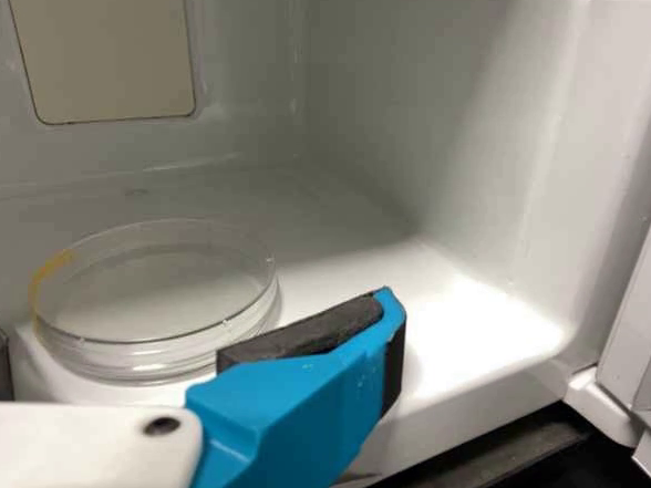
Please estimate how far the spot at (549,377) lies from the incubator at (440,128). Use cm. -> 13.1
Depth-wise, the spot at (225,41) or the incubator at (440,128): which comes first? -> incubator at (440,128)
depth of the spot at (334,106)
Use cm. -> 36.1
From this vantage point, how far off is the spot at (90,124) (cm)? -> 34.4
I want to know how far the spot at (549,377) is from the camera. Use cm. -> 21.4
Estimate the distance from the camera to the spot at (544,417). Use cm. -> 23.0
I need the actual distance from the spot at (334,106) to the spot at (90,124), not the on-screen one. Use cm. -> 17.0
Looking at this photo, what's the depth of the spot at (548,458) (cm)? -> 21.9
